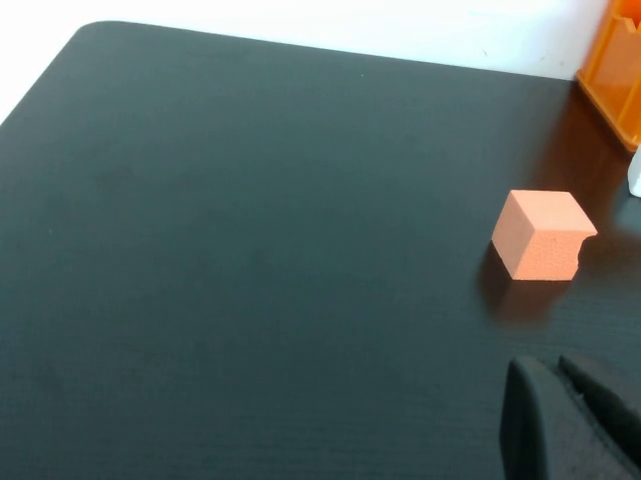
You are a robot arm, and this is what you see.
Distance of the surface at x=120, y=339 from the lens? 10.7 in
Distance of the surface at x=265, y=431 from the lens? 9.7 in
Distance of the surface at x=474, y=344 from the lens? 11.7 in
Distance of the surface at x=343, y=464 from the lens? 9.4 in
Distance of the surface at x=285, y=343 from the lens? 11.2 in
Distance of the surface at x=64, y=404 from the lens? 9.6 in
